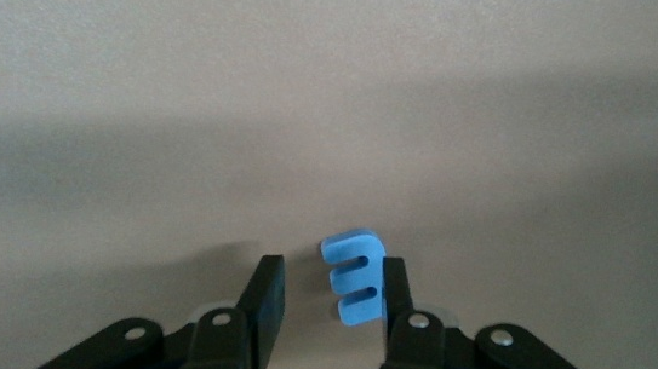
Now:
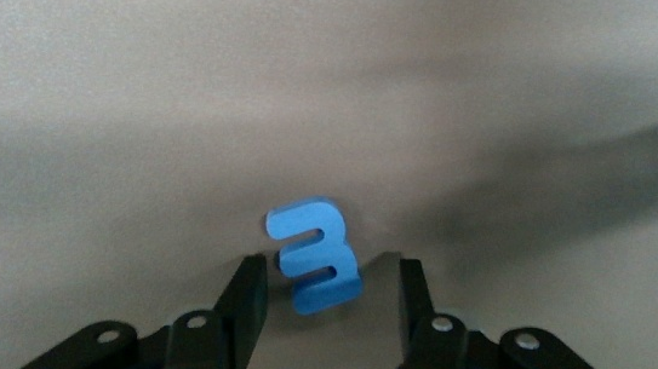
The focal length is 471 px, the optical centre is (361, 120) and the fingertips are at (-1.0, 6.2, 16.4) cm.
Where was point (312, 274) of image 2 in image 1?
[357, 292]
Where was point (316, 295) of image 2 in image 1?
[360, 310]
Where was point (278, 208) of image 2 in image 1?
[331, 238]
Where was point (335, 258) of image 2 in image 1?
[375, 280]
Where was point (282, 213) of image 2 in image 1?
[335, 243]
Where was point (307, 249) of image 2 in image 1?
[353, 273]
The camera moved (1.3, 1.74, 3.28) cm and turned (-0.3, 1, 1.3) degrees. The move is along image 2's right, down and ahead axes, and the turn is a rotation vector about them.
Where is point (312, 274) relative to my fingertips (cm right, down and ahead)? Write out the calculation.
In image 1: (357, 292)
Lens distortion: small
Corrected for the turn = (357, 292) rotated by (0.3, -1, -1.3) degrees = (353, 289)
Shift in x = 353 - 312 = 41 px
Pixels from centre = 353 - 361 = -8 px
Depth = (focal length * move right - pixels from centre * move ahead) / shift = (471 * 1.3 - (-8) * 3.28) / 41 = (612.3 - (-26.24)) / 41 = 638.54 / 41 = 15.6 cm
Right of the camera = (x - centre x) * depth / focal length = (312 - 361) * 15.6 / 471 = -1.6 cm
Down from the camera = (y - centre y) * depth / focal length = (274 - 120) * 15.6 / 471 = 5.1 cm
Offset = (right, down, depth) - fingertips = (-1.6, 5.1, 15.6) - (-1.0, 6.2, 16.4) = (-0.6, -1.1, -0.8) cm
Is that point where the fingertips would close? maybe
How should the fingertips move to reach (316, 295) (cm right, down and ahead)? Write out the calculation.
In image 1: (360, 310)
Lens distortion: small
Corrected for the turn = (360, 310) rotated by (0.3, -1, -1.3) degrees = (356, 307)
Shift in x = 356 - 316 = 40 px
Pixels from centre = 356 - 361 = -5 px
Depth = (focal length * move right - pixels from centre * move ahead) / shift = (471 * 1.3 - (-5) * 3.28) / 40 = (612.3 - (-16.4)) / 40 = 628.7 / 40 = 15.7 cm
Right of the camera = (x - centre x) * depth / focal length = (316 - 361) * 15.7 / 471 = -1.5 cm
Down from the camera = (y - centre y) * depth / focal length = (295 - 120) * 15.7 / 471 = 5.8 cm
Offset = (right, down, depth) - fingertips = (-1.5, 5.8, 15.7) - (-1.0, 6.2, 16.4) = (-0.5, -0.4, -0.7) cm
Is that point where the fingertips would close? yes
